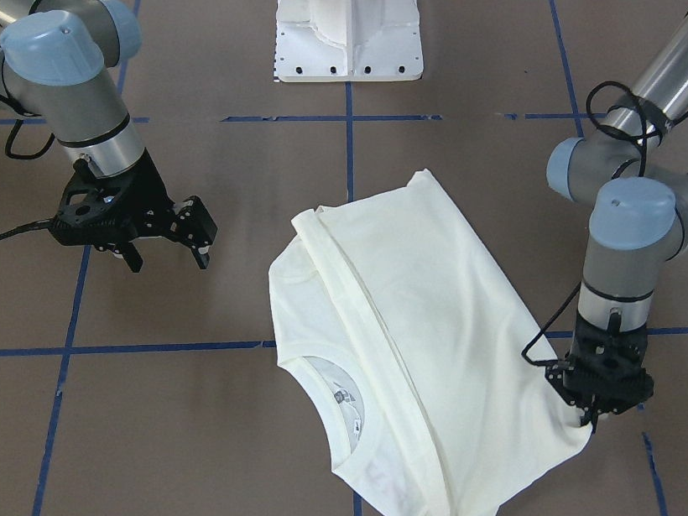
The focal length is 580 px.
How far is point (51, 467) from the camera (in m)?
0.748
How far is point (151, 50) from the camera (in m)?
1.036
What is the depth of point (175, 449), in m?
0.763
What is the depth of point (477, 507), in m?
0.728
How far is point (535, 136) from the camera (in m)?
1.007
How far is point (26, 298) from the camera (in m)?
0.841
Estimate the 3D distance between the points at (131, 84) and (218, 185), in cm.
26.7
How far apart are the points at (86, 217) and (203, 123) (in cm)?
44.2
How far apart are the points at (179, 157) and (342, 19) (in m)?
0.359
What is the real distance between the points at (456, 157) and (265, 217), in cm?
33.0
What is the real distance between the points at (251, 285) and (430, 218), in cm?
28.8
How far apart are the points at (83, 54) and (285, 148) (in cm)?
44.5
